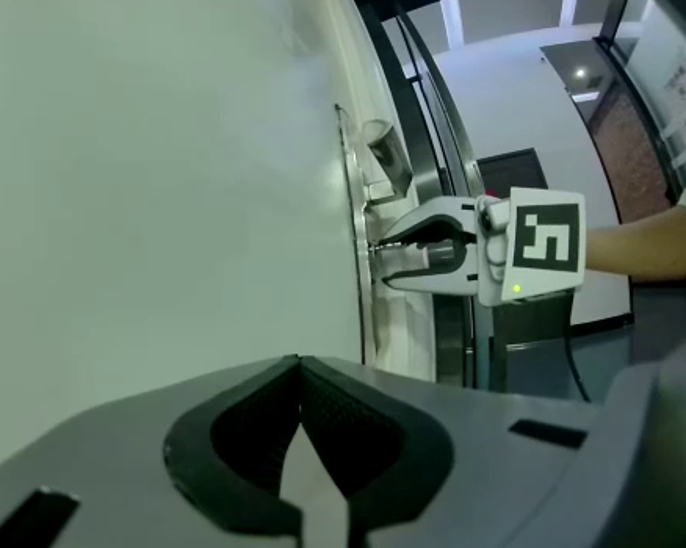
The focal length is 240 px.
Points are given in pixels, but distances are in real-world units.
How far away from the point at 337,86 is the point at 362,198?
0.639 ft

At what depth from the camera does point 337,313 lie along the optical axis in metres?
0.212

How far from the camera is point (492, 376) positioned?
0.612m

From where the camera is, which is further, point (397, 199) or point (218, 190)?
point (397, 199)

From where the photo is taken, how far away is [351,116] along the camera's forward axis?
1.051 feet

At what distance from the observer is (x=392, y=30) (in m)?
0.886

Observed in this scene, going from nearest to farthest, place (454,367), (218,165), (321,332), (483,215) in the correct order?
(218,165) < (321,332) < (483,215) < (454,367)

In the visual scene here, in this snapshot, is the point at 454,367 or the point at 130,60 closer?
the point at 130,60

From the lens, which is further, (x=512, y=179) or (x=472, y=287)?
(x=512, y=179)

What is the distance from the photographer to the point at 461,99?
2.803 m

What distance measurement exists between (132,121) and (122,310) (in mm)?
75

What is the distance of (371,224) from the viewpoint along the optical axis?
0.944ft

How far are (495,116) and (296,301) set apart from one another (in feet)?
12.935

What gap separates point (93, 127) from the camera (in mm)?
43

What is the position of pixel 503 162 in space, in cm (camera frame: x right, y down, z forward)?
(216.5, -136.3, 268.8)

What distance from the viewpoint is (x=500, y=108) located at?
102.77 inches

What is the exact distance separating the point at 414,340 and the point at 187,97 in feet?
1.177

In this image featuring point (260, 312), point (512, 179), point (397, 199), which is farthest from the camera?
point (512, 179)

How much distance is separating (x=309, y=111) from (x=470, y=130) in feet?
11.964

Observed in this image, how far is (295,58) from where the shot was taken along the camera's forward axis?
0.185 m

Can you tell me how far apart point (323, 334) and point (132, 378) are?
0.455ft

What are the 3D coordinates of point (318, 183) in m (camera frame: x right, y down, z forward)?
(-0.020, -0.081, 0.202)

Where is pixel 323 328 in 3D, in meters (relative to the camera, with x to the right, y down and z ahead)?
(-0.015, 0.043, 0.188)
